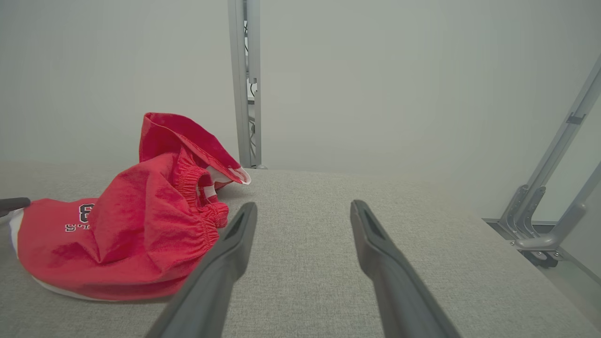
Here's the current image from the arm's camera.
Question: The spot at x=527, y=212 to the spot at x=491, y=176, how far?
(A) 36.6 centimetres
(B) 21.4 centimetres
Answer: B

Question: The spot at x=131, y=49 — depth?
(A) 140.4 centimetres
(B) 89.6 centimetres
(C) 57.2 centimetres
(D) 36.5 centimetres
Answer: C

Question: Order the spot at x=79, y=95 and the spot at x=42, y=170 by distance to the camera: which is closest?
(A) the spot at x=79, y=95
(B) the spot at x=42, y=170
Answer: B

Question: the depth at the spot at x=491, y=176?
(A) 16.2 centimetres
(B) 27.2 centimetres
(C) 76.5 centimetres
(D) 45.6 centimetres
Answer: C

